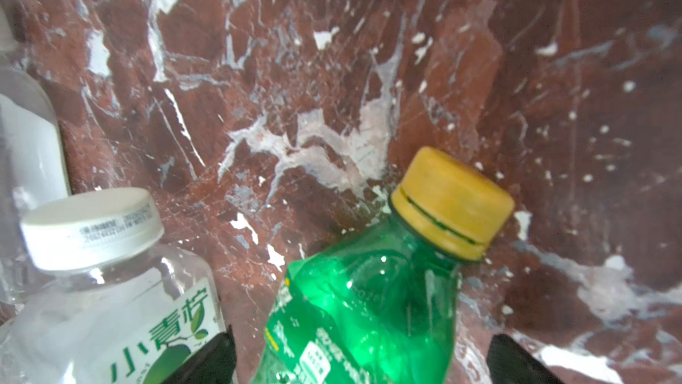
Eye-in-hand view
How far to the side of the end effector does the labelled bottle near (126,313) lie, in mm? Close to 94 mm to the left.
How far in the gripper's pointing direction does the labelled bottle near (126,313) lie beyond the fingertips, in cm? I'd say 1.4 cm.
